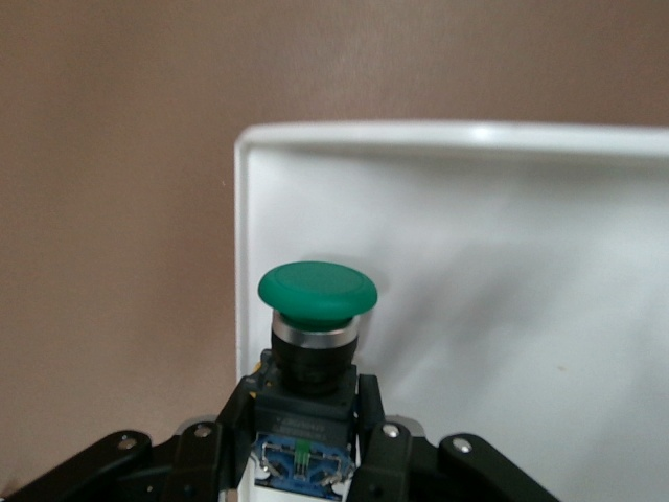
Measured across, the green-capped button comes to 4.3 cm.
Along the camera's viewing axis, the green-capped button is 14.0 cm out.
